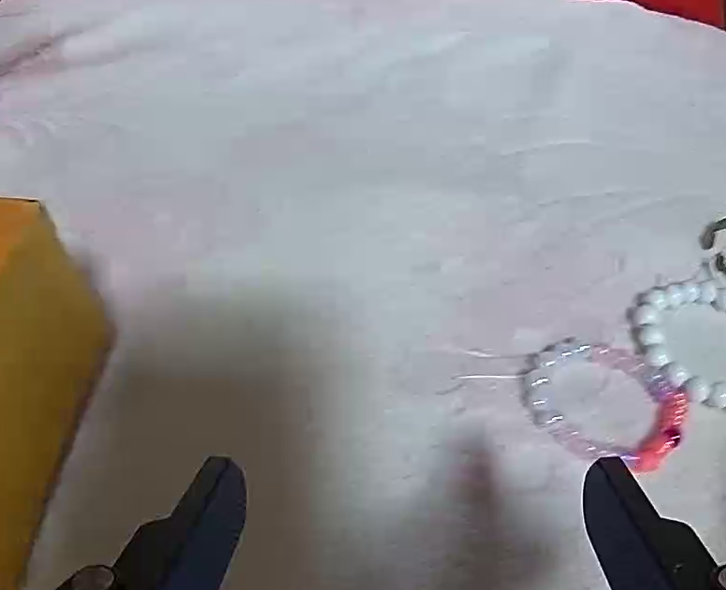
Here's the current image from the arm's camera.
lens-to-white cloth at <317, 160> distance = 11in.
the surface at <723, 199> range from camera = 10in.
farther target (the surface at <282, 462>, the surface at <650, 207>) = The surface at <650, 207>.
closer one (the surface at <77, 313>, the surface at <460, 117>) = The surface at <77, 313>.
the surface at <247, 99> distance from lens = 13in.
the surface at <310, 261> distance from viewpoint = 9in.
distance between the surface at <247, 99> and the surface at <723, 199> = 11in.
